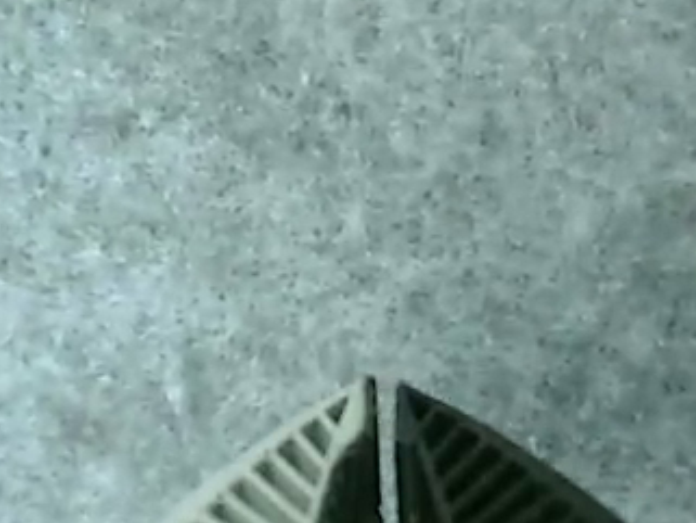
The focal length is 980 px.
**Question:** Checking: how far is the spot at (x=645, y=276) from my camera right now? Measure in inches. Reply in plain English.
**Answer:** The camera is 5.5 inches from the spot at (x=645, y=276).

**Question:** If I drew a straight line from the spot at (x=597, y=320) to the spot at (x=645, y=276), how long would it be? Measure in inches. Reply in plain English.
**Answer:** Somewhere around 0.4 inches.

**Question:** From the camera, how far is the spot at (x=452, y=231)? Measure in inches. Reply in plain English.
**Answer:** 5.6 inches from the camera.

**Question:** Depth of the spot at (x=1, y=94) from the viewer? Measure in inches. Reply in plain English.
**Answer:** Looks like 5.8 inches.

**Question:** So how far away from us is the spot at (x=597, y=320) in this picture? Measure in inches. Reply in plain English.
**Answer:** 5.5 inches.

**Question:** So how far away from us is the spot at (x=172, y=148) in this picture? Measure in inches. Reply in plain English.
**Answer:** Maybe 5.7 inches.

**Question:** How far do you reckon the spot at (x=369, y=495) is from the spot at (x=1, y=94)? Measure in inches. Reply in plain English.
**Answer:** Close to 3.1 inches.

**Question:** What is the depth value of the spot at (x=369, y=495)? Measure in inches. Reply in plain English.
**Answer:** About 4.7 inches from the camera.

